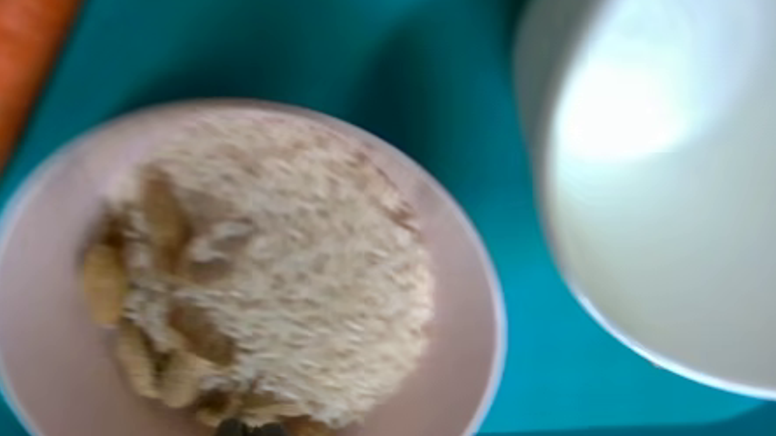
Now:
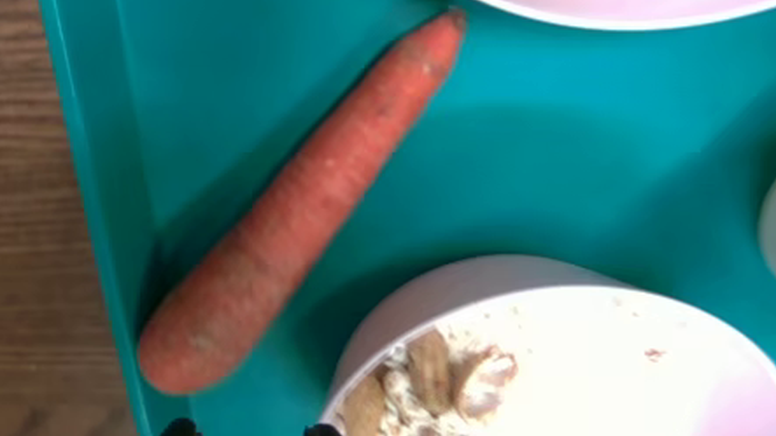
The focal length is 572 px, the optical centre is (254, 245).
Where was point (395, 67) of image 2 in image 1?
out of view
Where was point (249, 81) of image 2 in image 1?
out of view
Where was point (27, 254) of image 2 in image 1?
out of view
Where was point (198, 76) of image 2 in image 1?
out of view
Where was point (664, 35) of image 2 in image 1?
out of view
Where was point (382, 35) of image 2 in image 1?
out of view
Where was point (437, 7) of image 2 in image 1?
out of view
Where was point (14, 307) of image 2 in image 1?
out of view
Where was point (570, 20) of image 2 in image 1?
out of view
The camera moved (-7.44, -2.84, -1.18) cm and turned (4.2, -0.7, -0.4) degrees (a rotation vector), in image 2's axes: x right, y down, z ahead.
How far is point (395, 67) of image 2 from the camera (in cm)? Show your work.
In image 1: out of view, so can't triangulate
Depth ≈ 14.0 cm
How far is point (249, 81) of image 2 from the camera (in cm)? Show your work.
In image 1: out of view, so can't triangulate
Depth ≈ 15.8 cm
